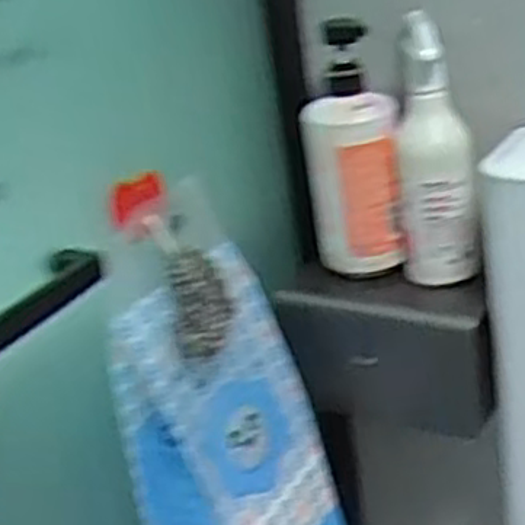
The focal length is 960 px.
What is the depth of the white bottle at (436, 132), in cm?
85.5
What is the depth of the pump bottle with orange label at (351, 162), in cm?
86.0
